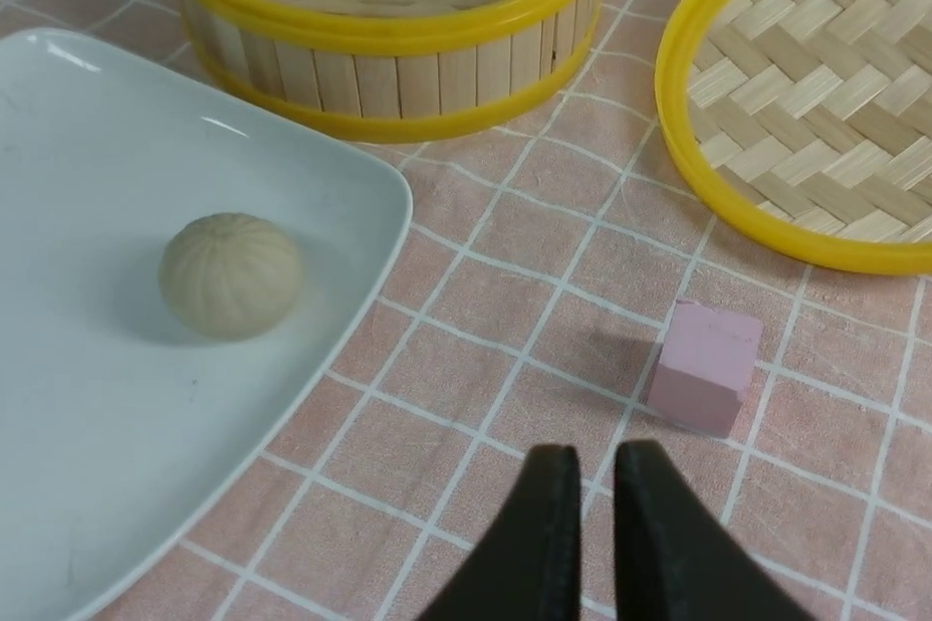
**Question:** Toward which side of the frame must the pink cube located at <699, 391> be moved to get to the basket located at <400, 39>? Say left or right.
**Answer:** left

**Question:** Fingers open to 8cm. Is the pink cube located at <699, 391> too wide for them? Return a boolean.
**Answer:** false

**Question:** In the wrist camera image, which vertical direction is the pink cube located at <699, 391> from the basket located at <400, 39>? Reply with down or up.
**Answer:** down

